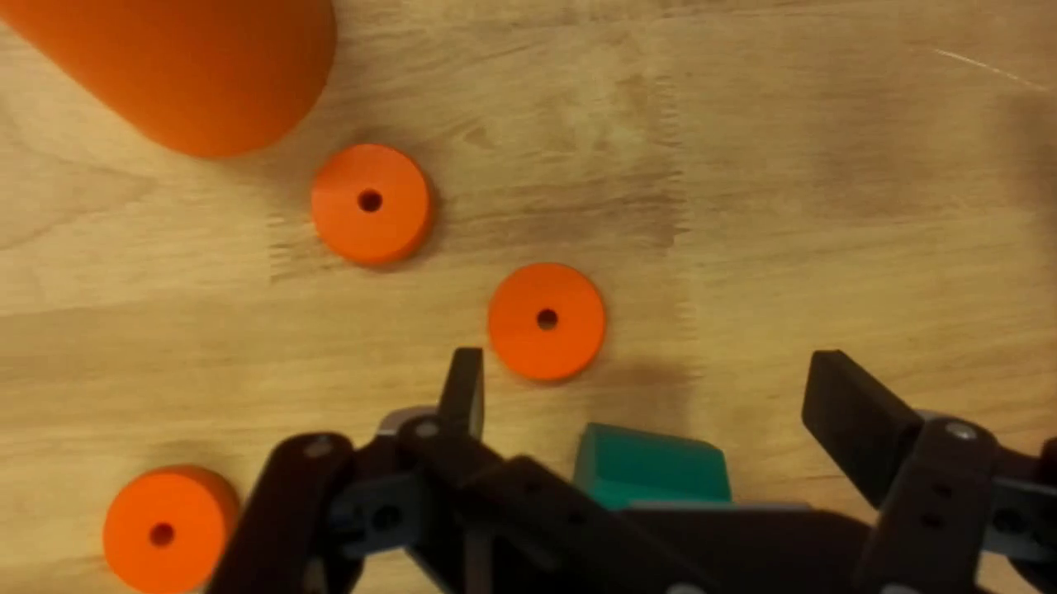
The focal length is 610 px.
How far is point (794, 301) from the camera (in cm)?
20.3
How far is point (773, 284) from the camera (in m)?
0.20
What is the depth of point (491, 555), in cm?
9.8
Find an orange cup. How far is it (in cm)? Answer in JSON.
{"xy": [207, 68], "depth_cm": 15.3}
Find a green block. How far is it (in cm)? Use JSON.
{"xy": [637, 464], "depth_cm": 17.3}
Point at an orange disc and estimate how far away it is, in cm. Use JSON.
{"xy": [545, 308], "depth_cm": 18.8}
